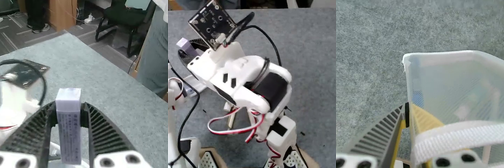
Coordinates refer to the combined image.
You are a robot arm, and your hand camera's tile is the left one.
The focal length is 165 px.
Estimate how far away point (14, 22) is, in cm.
197.3
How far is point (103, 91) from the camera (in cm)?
50.8
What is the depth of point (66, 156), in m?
0.139
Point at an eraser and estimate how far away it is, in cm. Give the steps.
Position in the image: (68, 135)
Endpoints: (58, 126), (80, 126)
Span in the image = 80 - 58 = 22 px
True span ≈ 1.7 cm
Distance = focal length * true span / span in the image = 165 * 1.7 / 22 = 12.8 cm
